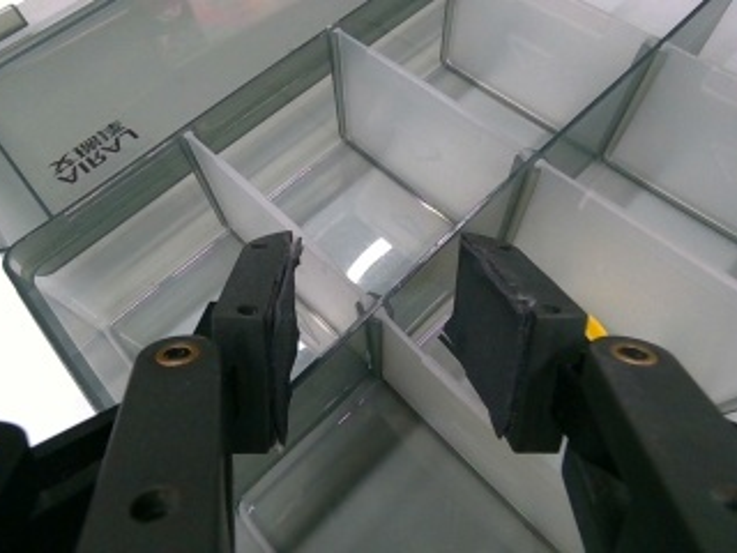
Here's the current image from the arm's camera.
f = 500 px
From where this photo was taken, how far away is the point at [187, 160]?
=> around 12.1 cm
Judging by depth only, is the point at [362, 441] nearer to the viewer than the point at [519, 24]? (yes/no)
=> yes
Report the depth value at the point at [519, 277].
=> around 7.3 cm
